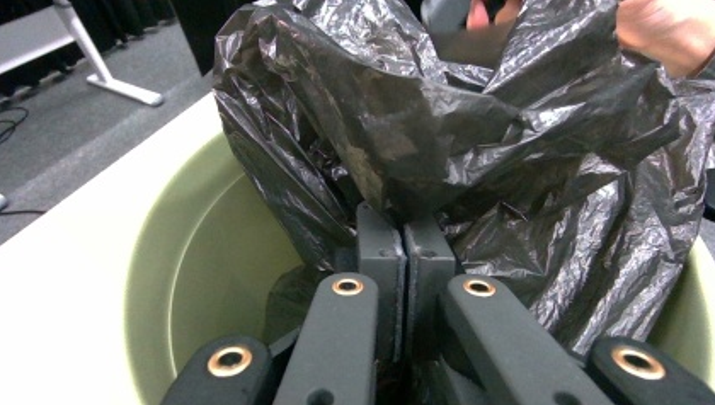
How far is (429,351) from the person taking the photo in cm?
8.6

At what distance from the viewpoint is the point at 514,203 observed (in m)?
0.11

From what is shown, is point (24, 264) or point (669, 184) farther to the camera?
point (24, 264)

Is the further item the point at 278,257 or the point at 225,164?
the point at 278,257

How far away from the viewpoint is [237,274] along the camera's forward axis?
20.3 centimetres

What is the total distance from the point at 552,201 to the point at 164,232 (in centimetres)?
15.1

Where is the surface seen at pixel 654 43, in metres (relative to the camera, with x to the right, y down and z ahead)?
(0.187, -0.100, 0.231)

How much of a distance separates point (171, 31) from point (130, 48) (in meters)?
0.27

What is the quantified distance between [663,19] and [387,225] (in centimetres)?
24.8

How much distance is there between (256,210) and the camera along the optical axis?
0.700 feet

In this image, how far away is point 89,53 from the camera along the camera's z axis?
1763mm

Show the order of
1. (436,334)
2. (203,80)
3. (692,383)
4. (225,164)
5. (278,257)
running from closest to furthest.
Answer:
(692,383) → (436,334) → (225,164) → (278,257) → (203,80)

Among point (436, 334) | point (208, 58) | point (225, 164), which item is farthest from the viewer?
point (208, 58)

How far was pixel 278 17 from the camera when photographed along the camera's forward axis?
0.09 metres

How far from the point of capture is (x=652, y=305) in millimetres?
100

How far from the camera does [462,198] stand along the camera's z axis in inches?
3.93

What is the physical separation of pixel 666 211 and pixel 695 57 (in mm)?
188

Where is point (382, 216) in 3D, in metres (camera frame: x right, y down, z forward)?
(0.006, 0.004, 0.096)

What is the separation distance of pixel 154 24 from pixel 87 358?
2.58m

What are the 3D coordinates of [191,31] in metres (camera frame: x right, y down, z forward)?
(-0.651, -0.671, 1.441)

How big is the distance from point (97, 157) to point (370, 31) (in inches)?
70.38

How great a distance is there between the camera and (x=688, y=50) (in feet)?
0.76

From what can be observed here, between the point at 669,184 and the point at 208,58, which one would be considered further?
the point at 208,58
